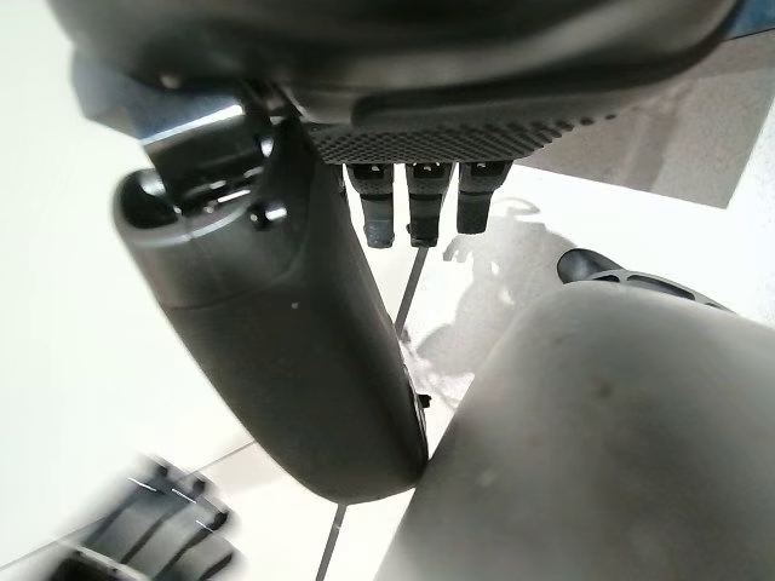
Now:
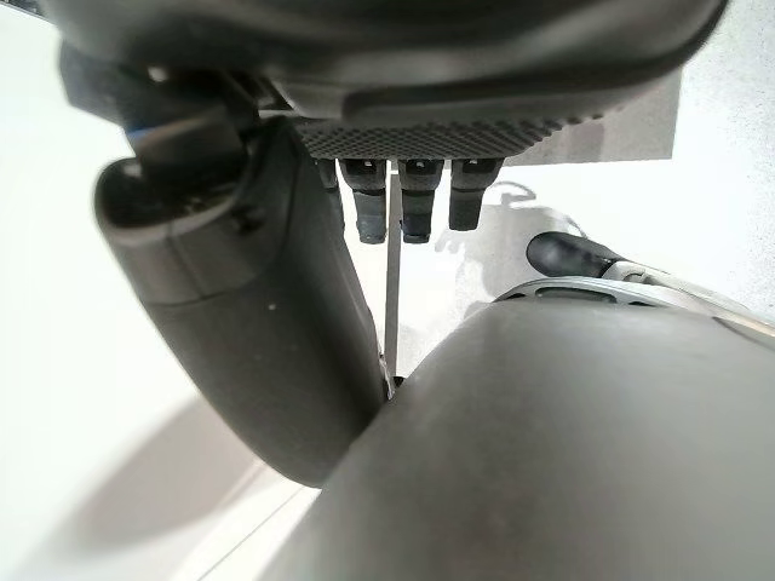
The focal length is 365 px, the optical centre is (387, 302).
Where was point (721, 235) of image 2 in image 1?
[751, 295]
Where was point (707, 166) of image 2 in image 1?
[758, 225]
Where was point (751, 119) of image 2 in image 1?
out of view
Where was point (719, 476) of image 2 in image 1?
out of view
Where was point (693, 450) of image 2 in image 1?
out of view
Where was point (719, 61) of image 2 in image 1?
out of view
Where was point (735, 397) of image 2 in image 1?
out of view
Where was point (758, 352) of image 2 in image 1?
out of view
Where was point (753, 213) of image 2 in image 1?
out of view
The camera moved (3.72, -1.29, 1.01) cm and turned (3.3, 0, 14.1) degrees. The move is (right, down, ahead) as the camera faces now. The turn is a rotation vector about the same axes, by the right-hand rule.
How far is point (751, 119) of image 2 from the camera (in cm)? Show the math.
Match in image 1: out of view, so can't triangulate
Estimated depth ≈ 50.0 cm
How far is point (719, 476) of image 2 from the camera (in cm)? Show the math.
Match in image 1: out of view, so can't triangulate
Estimated depth ≈ 6.1 cm
